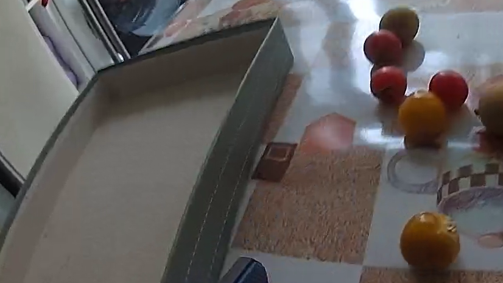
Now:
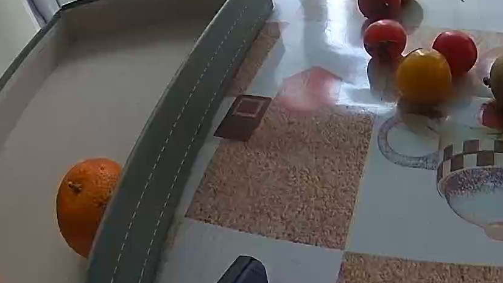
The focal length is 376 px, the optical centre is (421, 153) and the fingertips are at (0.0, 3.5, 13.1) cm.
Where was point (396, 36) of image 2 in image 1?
[396, 81]
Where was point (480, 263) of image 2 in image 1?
[473, 268]
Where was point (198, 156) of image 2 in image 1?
[242, 197]
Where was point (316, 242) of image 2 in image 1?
[340, 259]
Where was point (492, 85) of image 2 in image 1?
[481, 115]
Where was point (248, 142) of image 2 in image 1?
[280, 182]
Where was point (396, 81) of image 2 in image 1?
[399, 121]
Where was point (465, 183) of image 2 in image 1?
[461, 203]
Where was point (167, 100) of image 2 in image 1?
[214, 152]
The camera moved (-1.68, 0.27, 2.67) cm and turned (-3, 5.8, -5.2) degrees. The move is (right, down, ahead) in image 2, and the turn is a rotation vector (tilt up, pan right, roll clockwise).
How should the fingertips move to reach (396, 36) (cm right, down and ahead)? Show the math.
In image 1: (396, 81)
Lens distortion: small
Corrected for the turn = (396, 81) rotated by (3, -5.8, 5.2) degrees = (365, 56)
Shift in x = 365 - 396 = -31 px
Pixels from centre = 365 - 421 = -56 px
Depth = (focal length × move right - pixels from centre × move ahead) / shift = (376 × (-1.68) - (-56) × 2.67) / (-31) = (-631.68 - (-149.52)) / (-31) = -482.16 / (-31) = 15.6 cm
Right of the camera ≈ -1.1 cm
Down from the camera ≈ -5.0 cm
Offset = (right, down, depth) - fingertips = (-1.1, -5.0, 15.6) - (0.0, 3.5, 13.1) = (-1.1, -8.5, 2.5) cm
Would closing now pinch that exact spot? no
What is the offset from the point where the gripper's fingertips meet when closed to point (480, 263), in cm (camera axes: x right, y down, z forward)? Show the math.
In image 1: (473, 268)
Lens distortion: small
Corrected for the turn = (473, 268) rotated by (3, -5.8, 5.2) degrees = (425, 248)
Shift in x = 425 - 480 = -55 px
Pixels from centre = 425 - 421 = 4 px
Depth = (focal length × move right - pixels from centre × move ahead) / shift = (376 × (-1.68) - 4 × 2.67) / (-55) = (-631.68 - 10.68) / (-55) = -642.36 / (-55) = 11.7 cm
Right of the camera ≈ 1.9 cm
Down from the camera ≈ 3.6 cm
Offset = (right, down, depth) - fingertips = (1.9, 3.6, 11.7) - (0.0, 3.5, 13.1) = (1.9, 0.1, -1.4) cm
Would closing now pinch that exact spot? yes
